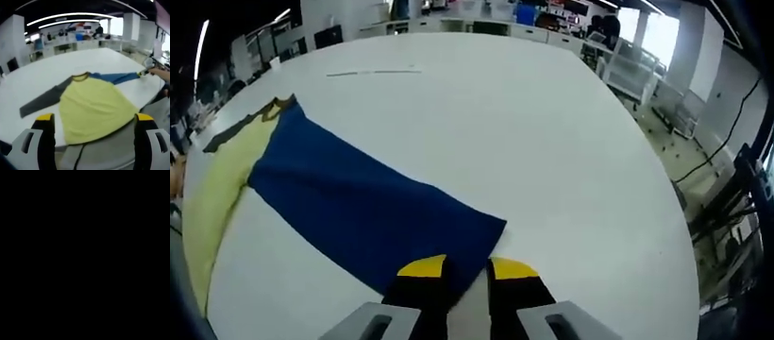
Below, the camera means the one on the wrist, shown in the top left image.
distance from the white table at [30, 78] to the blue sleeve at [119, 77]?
Approximately 0.817 meters
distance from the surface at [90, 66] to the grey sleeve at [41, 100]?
Approximately 0.511 meters
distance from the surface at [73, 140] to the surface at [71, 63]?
Approximately 0.706 meters
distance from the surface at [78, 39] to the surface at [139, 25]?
Approximately 3.731 meters
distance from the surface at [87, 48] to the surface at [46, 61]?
Approximately 1.885 meters
